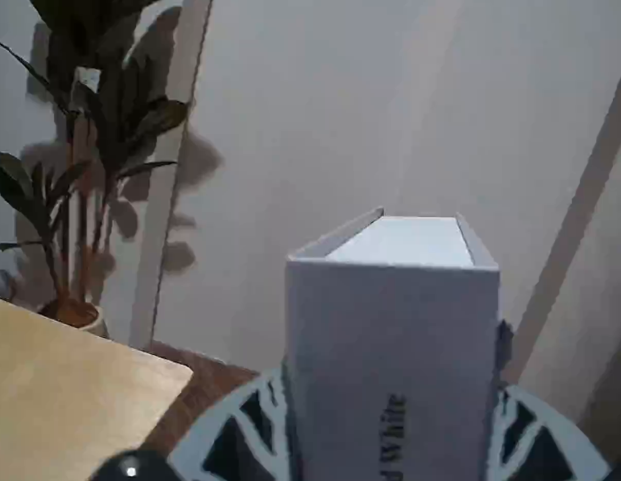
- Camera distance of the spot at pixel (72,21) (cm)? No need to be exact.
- 137 cm
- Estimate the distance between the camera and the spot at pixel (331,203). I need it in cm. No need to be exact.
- 176 cm
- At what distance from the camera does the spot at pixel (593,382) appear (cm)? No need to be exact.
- 177 cm
